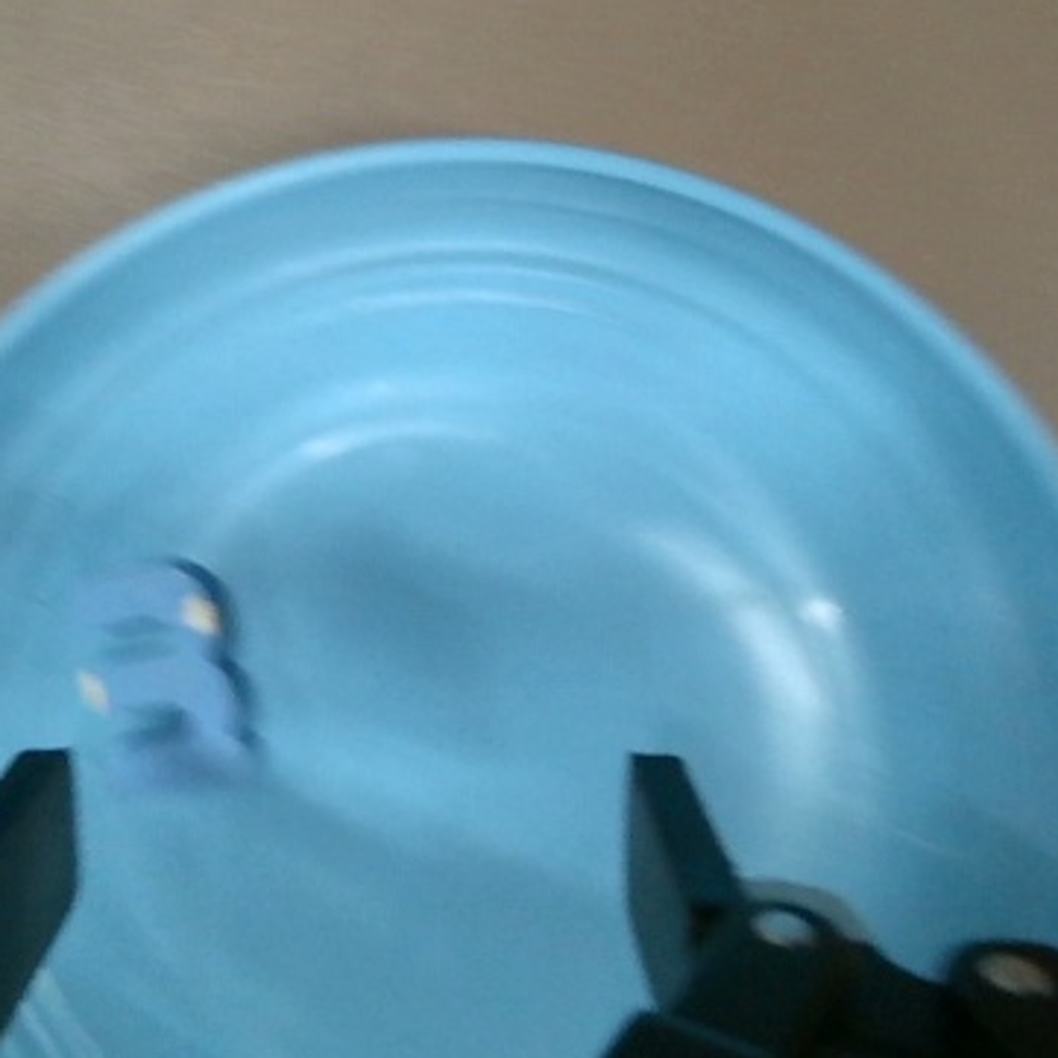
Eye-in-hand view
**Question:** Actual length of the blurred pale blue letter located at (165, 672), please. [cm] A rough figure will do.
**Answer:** Roughly 4 centimetres at its longest.

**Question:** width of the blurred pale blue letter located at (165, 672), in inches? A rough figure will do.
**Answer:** It measures about 1 inch.

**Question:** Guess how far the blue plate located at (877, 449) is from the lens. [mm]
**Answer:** It's about 173 millimetres away.

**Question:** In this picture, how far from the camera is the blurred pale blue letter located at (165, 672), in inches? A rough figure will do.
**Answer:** Somewhere near 7 inches.

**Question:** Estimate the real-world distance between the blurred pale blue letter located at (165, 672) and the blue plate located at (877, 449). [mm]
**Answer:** Approximately 116 millimetres.

